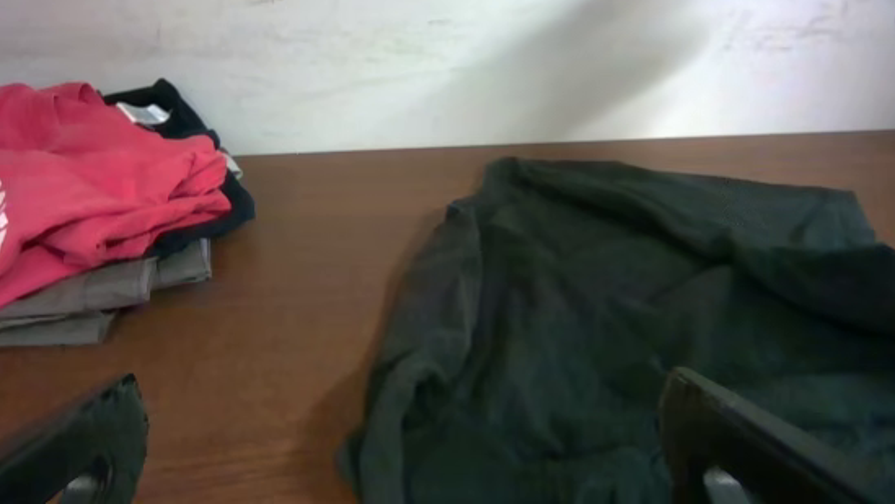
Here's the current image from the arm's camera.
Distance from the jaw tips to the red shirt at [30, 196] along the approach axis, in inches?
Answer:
9.5
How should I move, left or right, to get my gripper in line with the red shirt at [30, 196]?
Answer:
left
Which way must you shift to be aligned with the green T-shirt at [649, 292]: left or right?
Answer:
right
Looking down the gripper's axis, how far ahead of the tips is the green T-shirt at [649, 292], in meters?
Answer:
0.263
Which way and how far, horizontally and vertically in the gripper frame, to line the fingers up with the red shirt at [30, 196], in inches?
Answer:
9.7 left, then 2.7 down
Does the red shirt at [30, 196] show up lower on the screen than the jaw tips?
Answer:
no
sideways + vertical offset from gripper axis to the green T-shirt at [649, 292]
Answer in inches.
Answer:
7.3 right, then 6.3 down
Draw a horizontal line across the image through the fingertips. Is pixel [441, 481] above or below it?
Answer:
below
